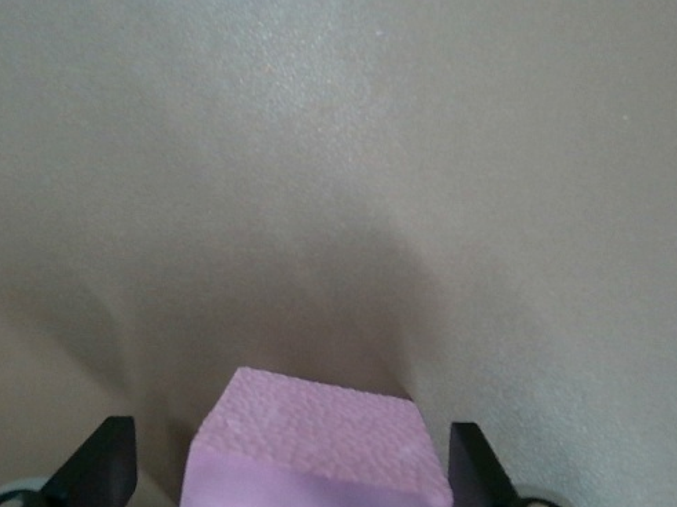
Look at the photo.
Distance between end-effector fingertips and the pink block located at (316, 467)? Approximately 4.8 cm.
